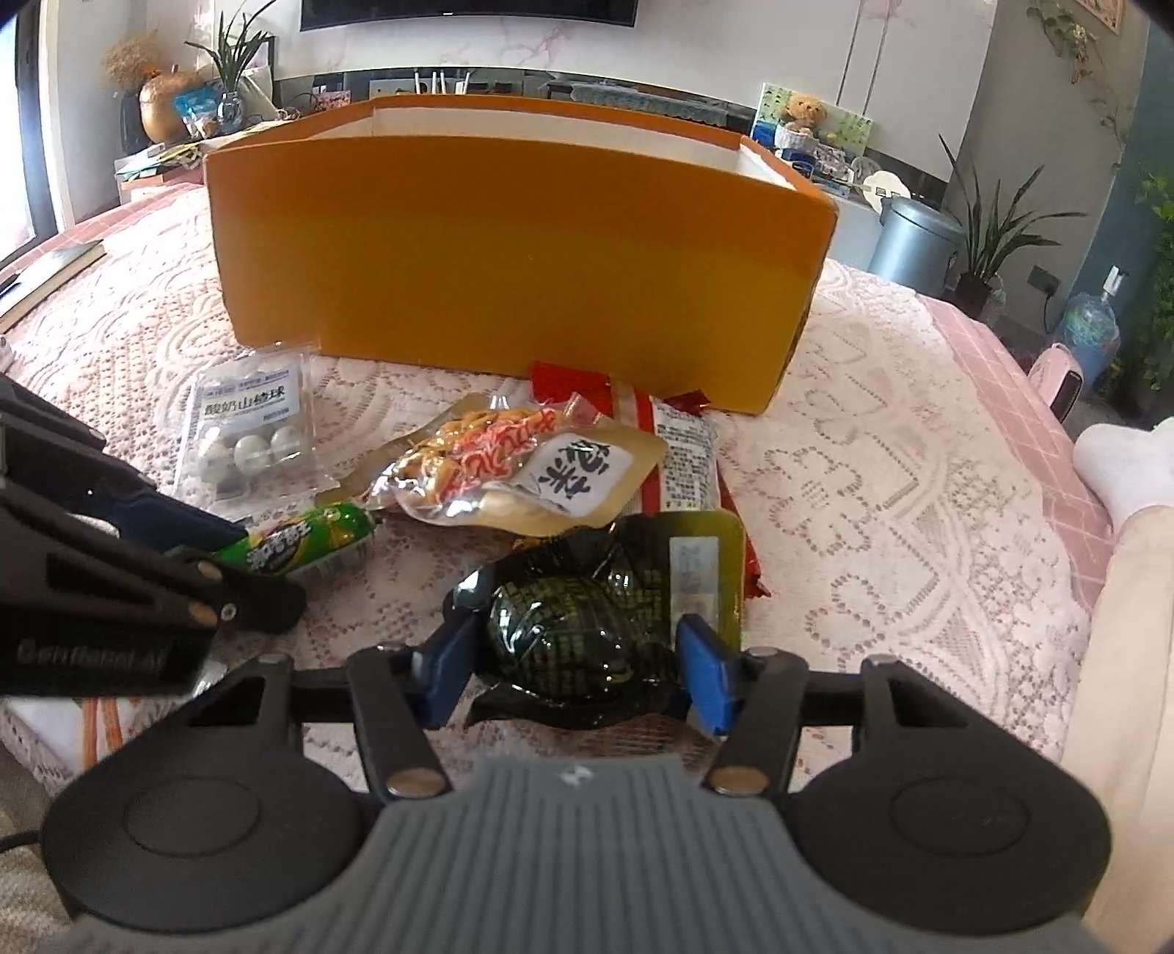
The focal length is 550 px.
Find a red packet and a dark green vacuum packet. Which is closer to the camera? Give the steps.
Red packet: at (682, 448), depth ≈ 20.2 cm
Dark green vacuum packet: at (580, 632), depth ≈ 12.5 cm
Compare the depths: 12.5 < 20.2
Closer to the camera: dark green vacuum packet
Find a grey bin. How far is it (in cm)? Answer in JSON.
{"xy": [916, 235], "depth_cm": 117.2}
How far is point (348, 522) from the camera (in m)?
0.164
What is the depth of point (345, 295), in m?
0.229
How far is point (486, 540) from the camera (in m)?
0.191
